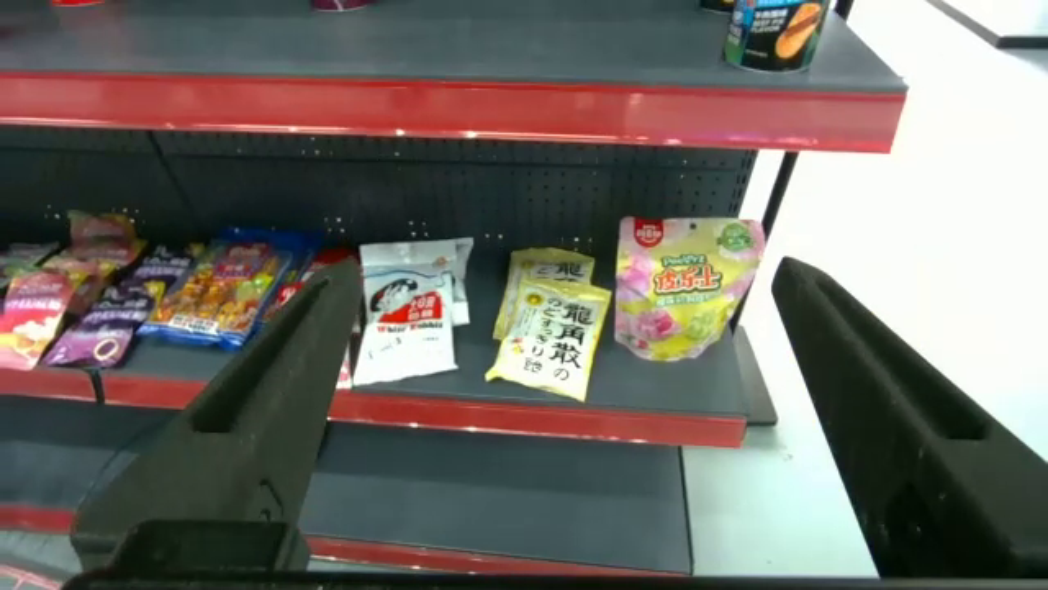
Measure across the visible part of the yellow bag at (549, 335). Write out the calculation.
True size ≈ 12.5 cm
Edges: (509, 325), (597, 347)
Size in pixels = √((597 - 509)² + (347 - 325)²) = 91 px
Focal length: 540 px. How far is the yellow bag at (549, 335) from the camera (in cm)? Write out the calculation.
Distance from the camera = focal length · true size / size in pixels = 540 · 12.5 / 91 = 74.2 cm
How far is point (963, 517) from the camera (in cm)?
6.9
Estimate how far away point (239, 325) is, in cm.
76.6
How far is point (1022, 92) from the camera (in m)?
2.251
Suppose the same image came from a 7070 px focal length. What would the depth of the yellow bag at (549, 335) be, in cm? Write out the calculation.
Distance from the camera = focal length · true size / size in pixels = 7070 · 12.5 / 91 = 971.2 cm
